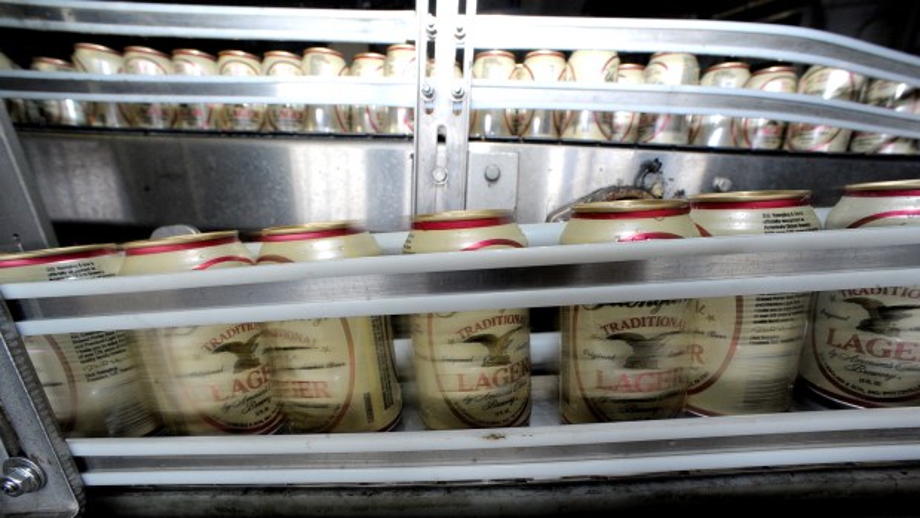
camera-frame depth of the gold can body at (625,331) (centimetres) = 21.8
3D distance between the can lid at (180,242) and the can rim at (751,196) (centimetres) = 28.3
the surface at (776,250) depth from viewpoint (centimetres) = 18.5
